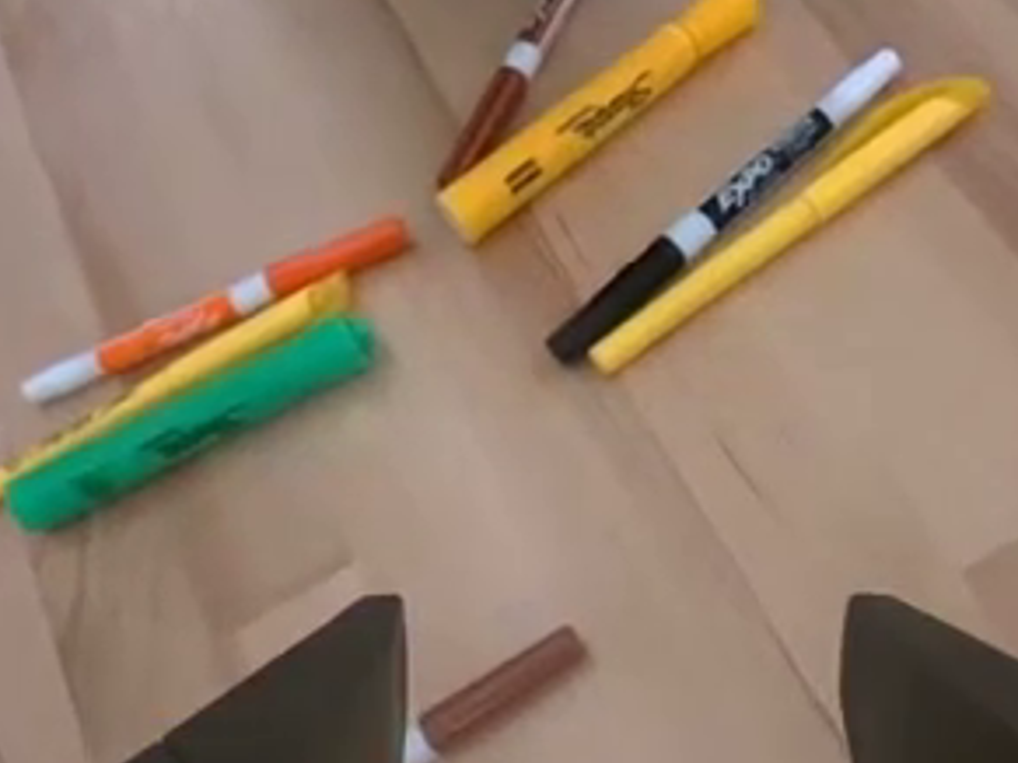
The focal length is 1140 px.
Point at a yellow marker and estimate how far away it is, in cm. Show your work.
Position in the image: (935, 106)
Edge pixels: (592, 355), (970, 78)
Apparent size = sqrt((970 - 592)**2 + (355 - 78)**2) = 469 px
Actual size ~ 13.6 cm
Distance from the camera = focal length * actual size / apparent size = 1140 * 13.6 / 469 = 33.1 cm
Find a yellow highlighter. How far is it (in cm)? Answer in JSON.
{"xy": [320, 302], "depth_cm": 35.1}
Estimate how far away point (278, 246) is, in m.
0.373
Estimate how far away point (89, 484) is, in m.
0.340
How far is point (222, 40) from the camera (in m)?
0.418
